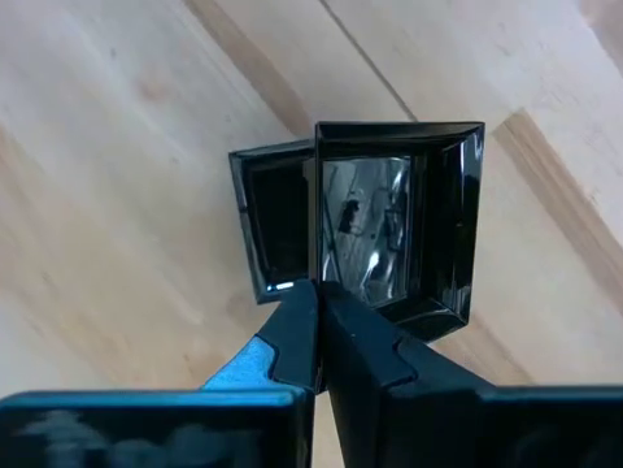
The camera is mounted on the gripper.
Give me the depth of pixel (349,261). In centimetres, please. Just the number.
13
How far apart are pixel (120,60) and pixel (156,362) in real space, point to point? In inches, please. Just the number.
5
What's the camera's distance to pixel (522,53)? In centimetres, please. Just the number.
19
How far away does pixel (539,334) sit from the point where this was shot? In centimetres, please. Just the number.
21
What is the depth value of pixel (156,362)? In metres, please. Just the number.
0.18
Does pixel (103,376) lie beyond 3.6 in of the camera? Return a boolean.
true
